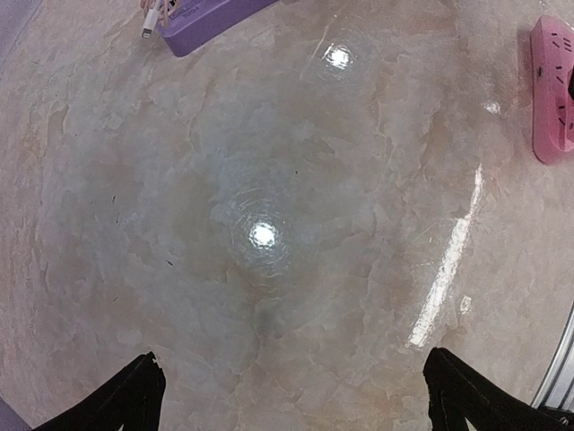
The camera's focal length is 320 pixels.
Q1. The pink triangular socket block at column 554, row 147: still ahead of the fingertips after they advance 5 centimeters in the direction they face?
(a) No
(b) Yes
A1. (b)

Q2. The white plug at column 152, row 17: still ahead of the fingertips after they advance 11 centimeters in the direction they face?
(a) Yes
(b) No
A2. (a)

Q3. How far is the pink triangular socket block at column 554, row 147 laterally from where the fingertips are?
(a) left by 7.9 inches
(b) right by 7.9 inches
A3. (b)

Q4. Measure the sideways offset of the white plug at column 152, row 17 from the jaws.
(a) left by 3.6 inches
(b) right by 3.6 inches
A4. (a)

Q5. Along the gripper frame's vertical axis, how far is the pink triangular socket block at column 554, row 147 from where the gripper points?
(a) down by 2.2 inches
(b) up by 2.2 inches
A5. (b)

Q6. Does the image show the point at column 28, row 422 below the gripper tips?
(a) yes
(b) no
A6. (a)

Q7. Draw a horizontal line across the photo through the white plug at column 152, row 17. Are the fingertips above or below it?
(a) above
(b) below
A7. (b)

